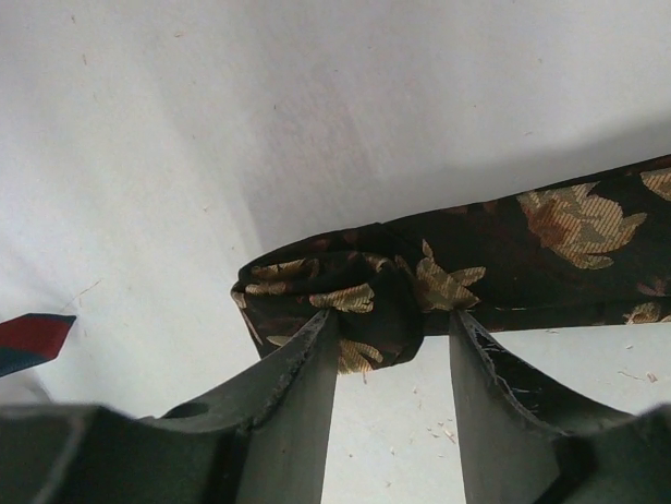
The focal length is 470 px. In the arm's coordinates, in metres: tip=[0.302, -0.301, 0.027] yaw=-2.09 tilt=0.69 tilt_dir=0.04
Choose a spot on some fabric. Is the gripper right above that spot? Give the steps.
Fabric: pixel (17, 344)
Spot straight below the gripper: (393, 318)
Gap right in the picture ≈ -0.200 m
Gap up in the picture ≈ -0.047 m
Picture right, in the arm's axes = (cos(yaw), sin(yaw)) = (cos(-2.09), sin(-2.09)) = (-0.496, -0.868)
Picture up, in the arm's axes = (-sin(yaw), cos(yaw)) = (0.868, -0.496)
Move = gap right × picture right + gap up × picture up = -0.200 × (-0.496, -0.868) + (-0.047) × (0.868, -0.496) = (0.058, 0.197) m
Target = tip + move = (0.302, -0.301) + (0.058, 0.197) = (0.360, -0.104) m
Length of the move = √(0.058² + 0.197²) = 0.205 m
Lined up (within 0.02 m)? 0.205 ≥ 0.02, so no
